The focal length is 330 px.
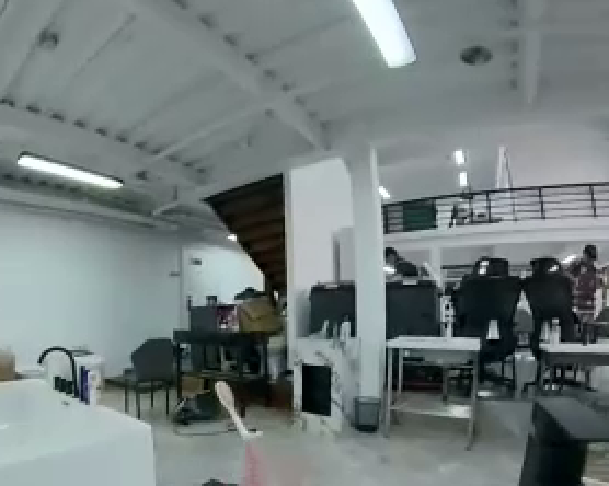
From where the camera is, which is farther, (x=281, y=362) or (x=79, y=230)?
(x=79, y=230)

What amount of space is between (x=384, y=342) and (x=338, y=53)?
99.16 inches

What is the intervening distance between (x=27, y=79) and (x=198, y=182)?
2.542 m

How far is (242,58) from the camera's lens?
2.550 metres

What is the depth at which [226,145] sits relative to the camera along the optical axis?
3.968 m

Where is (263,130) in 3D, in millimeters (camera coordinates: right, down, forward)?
(-411, -1253, 3710)

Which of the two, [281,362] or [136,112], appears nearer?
[136,112]

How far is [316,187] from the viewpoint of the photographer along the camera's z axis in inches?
186.63

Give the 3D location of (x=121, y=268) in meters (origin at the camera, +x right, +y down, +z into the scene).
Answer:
(-2.997, 0.325, 4.961)

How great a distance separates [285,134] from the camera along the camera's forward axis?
150.99 inches

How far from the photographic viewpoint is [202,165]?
4.369 meters

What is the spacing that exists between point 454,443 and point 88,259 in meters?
5.274

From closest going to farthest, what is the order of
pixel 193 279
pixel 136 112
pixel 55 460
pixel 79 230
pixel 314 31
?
pixel 55 460 → pixel 314 31 → pixel 136 112 → pixel 79 230 → pixel 193 279

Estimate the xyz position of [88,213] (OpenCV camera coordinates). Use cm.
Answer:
(-319.1, -58.4, 440.2)

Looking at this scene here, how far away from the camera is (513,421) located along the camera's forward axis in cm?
266.6

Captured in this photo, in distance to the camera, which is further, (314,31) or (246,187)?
(246,187)

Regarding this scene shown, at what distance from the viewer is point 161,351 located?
300.7 centimetres

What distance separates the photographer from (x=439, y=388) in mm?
3209

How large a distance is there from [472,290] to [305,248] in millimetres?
2006

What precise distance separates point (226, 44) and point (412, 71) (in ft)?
5.105

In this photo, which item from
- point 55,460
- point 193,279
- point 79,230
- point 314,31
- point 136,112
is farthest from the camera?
point 193,279

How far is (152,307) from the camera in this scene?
534.2cm

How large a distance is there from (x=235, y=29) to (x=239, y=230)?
10.846 ft
